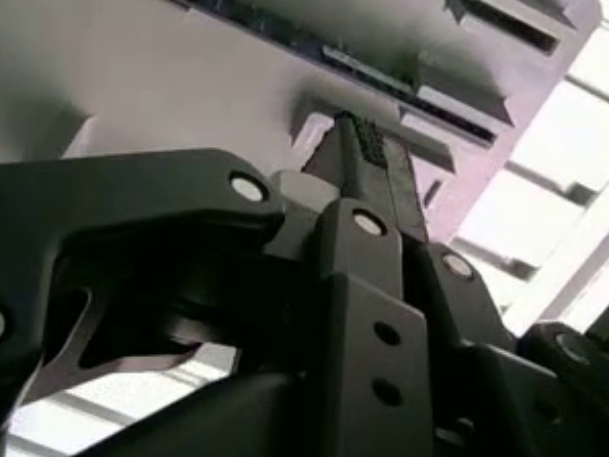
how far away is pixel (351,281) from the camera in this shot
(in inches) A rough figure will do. about 4 inches
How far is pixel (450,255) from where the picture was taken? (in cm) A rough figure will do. about 13 centimeters
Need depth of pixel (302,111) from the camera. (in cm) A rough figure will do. about 29 centimeters
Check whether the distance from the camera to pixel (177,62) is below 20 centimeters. no
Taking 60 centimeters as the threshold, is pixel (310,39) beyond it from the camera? no
